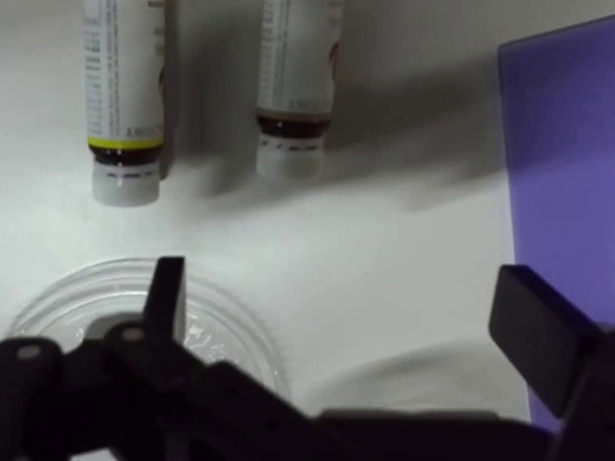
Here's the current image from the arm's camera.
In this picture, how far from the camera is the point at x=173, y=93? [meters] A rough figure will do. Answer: 0.19
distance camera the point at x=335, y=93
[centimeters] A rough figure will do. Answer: 20
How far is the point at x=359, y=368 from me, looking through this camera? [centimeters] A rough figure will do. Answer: 24
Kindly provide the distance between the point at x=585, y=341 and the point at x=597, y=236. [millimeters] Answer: 116
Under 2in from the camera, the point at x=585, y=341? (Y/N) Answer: N
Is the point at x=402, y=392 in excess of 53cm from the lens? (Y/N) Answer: N
